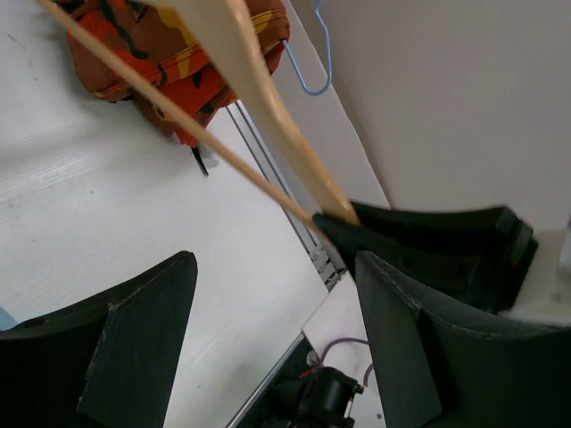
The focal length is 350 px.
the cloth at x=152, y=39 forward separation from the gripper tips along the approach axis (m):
0.314
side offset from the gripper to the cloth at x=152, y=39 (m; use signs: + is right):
-0.144
